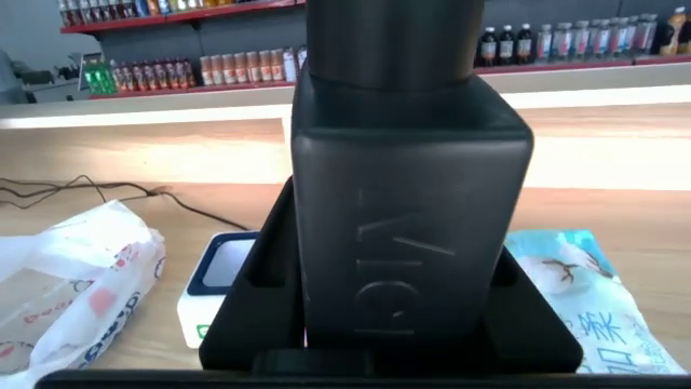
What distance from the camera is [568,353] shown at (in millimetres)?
66

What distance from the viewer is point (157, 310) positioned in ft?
1.30

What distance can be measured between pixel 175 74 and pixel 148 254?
1.89 meters

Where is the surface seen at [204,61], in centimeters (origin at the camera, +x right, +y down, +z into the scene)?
(-78.7, -74.9, 198.6)

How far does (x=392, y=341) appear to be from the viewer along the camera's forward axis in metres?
0.07

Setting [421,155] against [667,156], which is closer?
[421,155]

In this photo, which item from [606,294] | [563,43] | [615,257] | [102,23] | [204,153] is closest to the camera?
[606,294]

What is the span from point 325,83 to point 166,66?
228.1cm

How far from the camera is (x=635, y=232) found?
411mm

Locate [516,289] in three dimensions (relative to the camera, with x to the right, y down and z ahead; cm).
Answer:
(3.9, 2.2, 8.0)

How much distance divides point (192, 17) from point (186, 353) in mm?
2000

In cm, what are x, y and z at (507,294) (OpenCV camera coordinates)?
(3.7, 2.3, 7.8)

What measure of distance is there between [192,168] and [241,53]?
1.51 meters

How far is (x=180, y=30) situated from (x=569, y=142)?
2.26 meters

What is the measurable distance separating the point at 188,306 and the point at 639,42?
1.79 m

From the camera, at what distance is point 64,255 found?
1.576ft

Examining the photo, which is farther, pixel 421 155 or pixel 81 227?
pixel 81 227

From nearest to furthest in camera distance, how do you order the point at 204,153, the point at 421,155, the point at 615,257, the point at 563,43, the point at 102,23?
the point at 421,155 < the point at 615,257 < the point at 204,153 < the point at 563,43 < the point at 102,23

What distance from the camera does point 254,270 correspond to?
8.3cm

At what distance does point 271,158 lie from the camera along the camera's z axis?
60.8cm

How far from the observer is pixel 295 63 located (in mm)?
1885

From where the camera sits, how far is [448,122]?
5.5cm

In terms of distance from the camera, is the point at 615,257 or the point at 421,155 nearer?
the point at 421,155
